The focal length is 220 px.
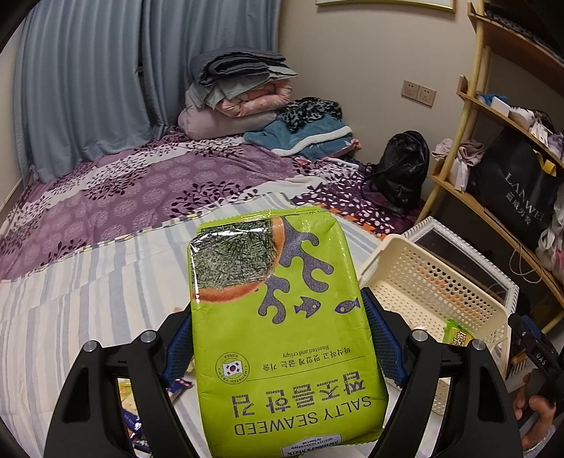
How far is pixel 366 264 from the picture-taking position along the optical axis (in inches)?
11.40

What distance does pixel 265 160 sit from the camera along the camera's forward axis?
100.4 centimetres

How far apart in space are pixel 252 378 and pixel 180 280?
1.152ft

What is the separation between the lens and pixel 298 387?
7.5cm

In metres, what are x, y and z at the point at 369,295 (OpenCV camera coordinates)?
(0.044, 0.033, 0.102)

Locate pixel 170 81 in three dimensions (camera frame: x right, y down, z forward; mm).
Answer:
(-696, -928, 1048)

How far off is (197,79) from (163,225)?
33.08 inches

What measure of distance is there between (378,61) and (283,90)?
23.04 inches

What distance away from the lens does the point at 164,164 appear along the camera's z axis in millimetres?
916

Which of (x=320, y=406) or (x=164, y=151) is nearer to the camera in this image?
(x=320, y=406)

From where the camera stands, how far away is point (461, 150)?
508 millimetres

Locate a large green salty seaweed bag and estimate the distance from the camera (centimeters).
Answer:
[281, 329], 9.0 centimeters

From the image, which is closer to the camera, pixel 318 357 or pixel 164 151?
pixel 318 357

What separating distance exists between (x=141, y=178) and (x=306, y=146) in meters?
0.805

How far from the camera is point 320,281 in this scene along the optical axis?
0.105 meters

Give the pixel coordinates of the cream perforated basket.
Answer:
(423, 282)

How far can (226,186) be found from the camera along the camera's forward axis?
811mm

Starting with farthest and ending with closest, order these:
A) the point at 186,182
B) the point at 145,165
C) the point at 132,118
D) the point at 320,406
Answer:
the point at 132,118
the point at 145,165
the point at 186,182
the point at 320,406

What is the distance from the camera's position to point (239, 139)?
3.889ft
